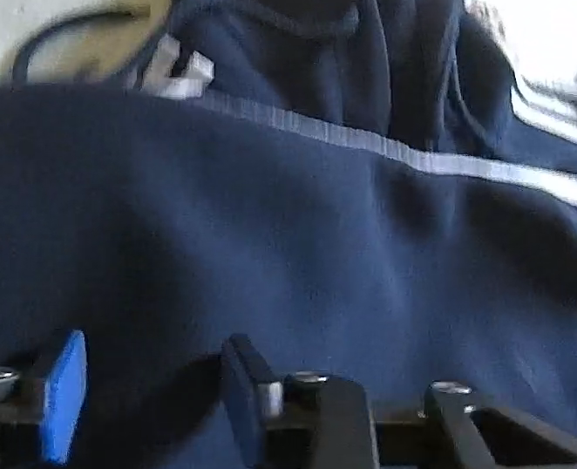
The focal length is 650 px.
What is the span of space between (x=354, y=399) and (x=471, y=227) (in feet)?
0.585

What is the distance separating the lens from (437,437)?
0.093 metres

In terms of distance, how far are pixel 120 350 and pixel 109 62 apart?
0.178 meters

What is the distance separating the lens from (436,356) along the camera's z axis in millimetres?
236

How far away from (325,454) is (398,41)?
0.885 feet

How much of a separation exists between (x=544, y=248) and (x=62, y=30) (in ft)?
0.821

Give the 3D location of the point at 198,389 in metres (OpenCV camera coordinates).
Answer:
(-0.023, 0.041, 0.169)

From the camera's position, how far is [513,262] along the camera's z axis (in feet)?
0.876

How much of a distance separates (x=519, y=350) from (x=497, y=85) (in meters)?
0.145

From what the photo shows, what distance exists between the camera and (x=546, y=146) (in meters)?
0.344

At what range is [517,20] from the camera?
1.426 feet

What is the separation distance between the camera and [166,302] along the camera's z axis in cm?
17.4

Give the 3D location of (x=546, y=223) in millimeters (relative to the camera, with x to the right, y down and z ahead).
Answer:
(114, -3, 272)

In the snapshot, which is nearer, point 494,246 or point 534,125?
point 494,246

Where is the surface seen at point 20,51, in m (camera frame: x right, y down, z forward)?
(-0.125, -0.087, 0.284)

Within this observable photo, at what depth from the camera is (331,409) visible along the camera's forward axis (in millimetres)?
96

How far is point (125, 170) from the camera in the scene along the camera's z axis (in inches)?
6.99

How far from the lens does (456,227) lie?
10.21 inches

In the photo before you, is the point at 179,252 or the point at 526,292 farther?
the point at 526,292

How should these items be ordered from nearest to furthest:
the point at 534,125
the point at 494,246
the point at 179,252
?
the point at 179,252 → the point at 494,246 → the point at 534,125

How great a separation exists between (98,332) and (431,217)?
0.140 meters

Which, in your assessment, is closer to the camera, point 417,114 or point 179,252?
point 179,252

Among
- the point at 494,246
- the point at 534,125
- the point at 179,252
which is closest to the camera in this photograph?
the point at 179,252
